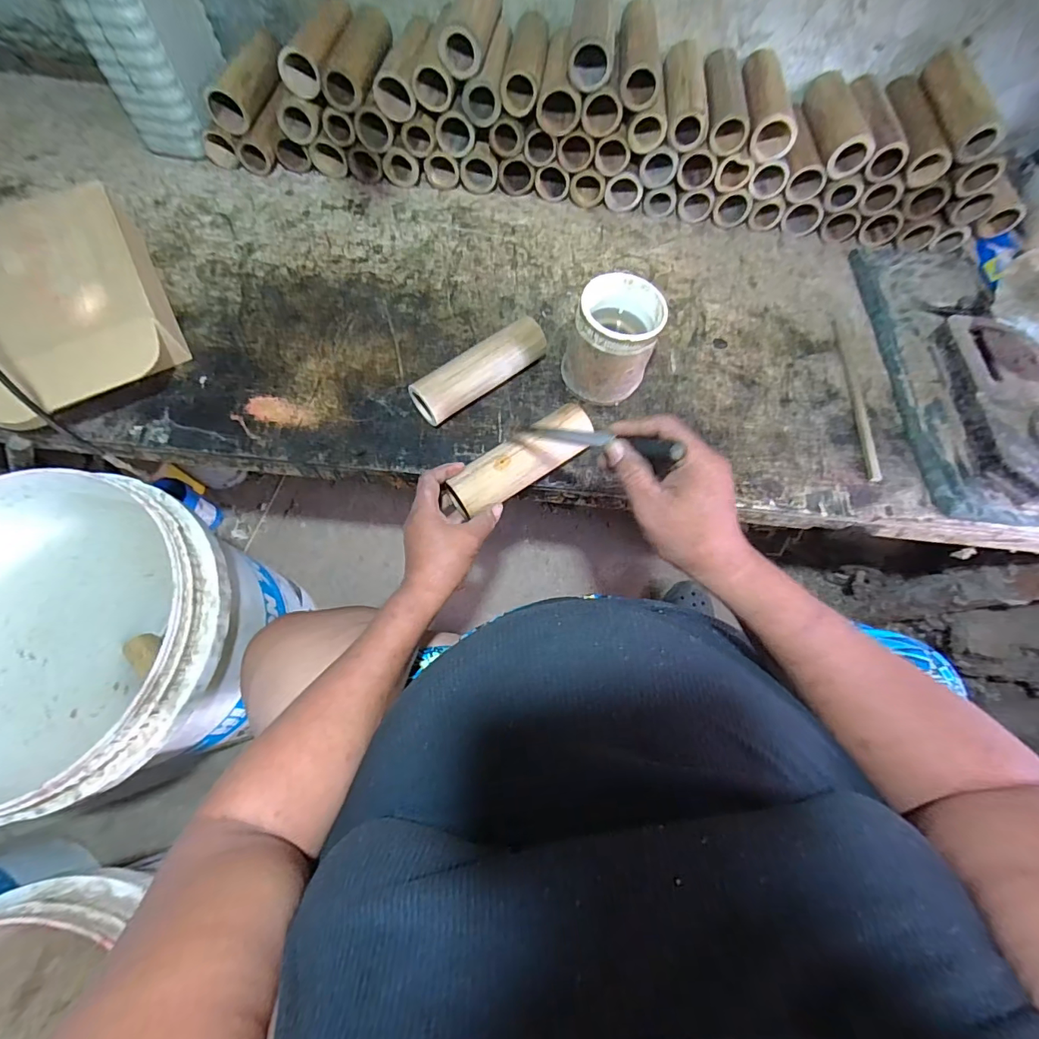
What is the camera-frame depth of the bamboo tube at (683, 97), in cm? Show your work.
Opposite edges: (683, 41), (689, 152)
Real span across the view ≈ 15.9 cm
Span in pixels = √((689 − 683)² + (152 − 41)²) = 111 px
Focal length ≈ 470 px
Distance from the camera = focal length × real span / span in pixels = 470 × 15.9 / 111 = 67.3 cm
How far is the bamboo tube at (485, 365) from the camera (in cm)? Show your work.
Opposite edges: (416, 409), (543, 331)
Real span across the view ≈ 18.5 cm
Span in pixels = √((543 − 416)² + (409 − 331)²) = 149 px
Distance from the camera = focal length × real span / span in pixels = 470 × 18.5 / 149 = 58.4 cm
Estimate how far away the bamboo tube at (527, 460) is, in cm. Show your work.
Opposite edges: (443, 509), (588, 416)
Real span across the view ≈ 19.2 cm
Span in pixels = √((588 − 443)² + (509 − 416)²) = 172 px
Distance from the camera = focal length × real span / span in pixels = 470 × 19.2 / 172 = 52.5 cm
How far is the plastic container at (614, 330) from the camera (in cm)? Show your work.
Opposite edges: (637, 276), (584, 402)
Real span across the view ≈ 16.7 cm
Span in pixels = √((637 − 584)² + (402 − 276)²) = 137 px
Distance from the camera = focal length × real span / span in pixels = 470 × 16.7 / 137 = 57.3 cm
